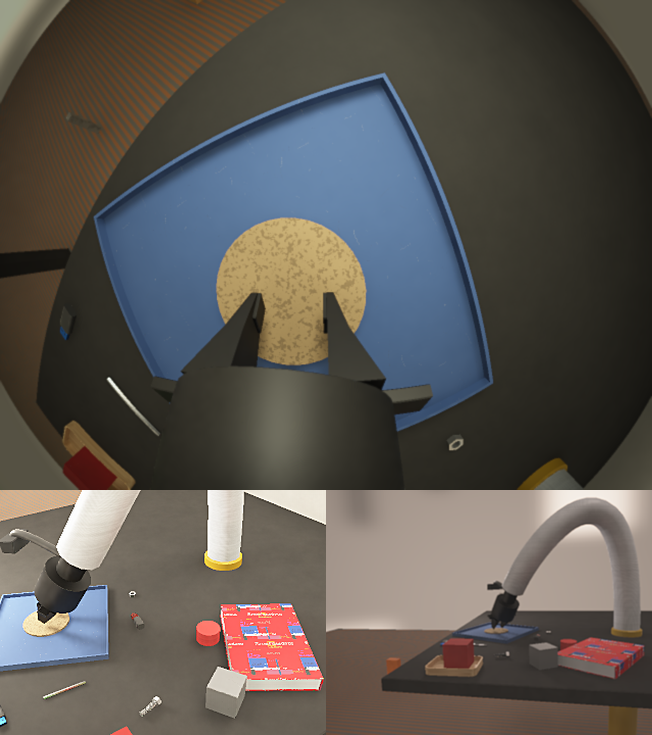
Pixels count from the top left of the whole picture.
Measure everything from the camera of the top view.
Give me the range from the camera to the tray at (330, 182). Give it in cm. Somewhere near 14.6 centimeters.
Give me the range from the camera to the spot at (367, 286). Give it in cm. Somewhere near 14.8 centimeters.
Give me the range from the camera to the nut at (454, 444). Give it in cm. Somewhere near 15.4 centimeters.
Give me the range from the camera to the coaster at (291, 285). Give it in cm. Somewhere near 14.4 centimeters.
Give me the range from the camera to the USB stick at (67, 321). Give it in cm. Somewhere near 14.4 centimeters.
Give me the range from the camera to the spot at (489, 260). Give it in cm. Somewhere near 15.0 centimeters.
